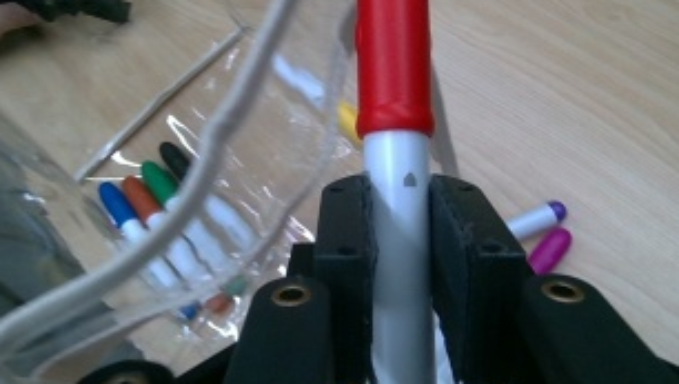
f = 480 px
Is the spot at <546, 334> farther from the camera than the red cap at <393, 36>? no
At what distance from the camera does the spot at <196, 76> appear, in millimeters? about 418 mm
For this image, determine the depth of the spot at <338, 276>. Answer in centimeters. about 7.6 cm
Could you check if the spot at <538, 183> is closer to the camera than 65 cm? yes
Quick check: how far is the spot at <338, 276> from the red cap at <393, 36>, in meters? about 0.064 m
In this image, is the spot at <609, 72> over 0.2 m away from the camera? yes
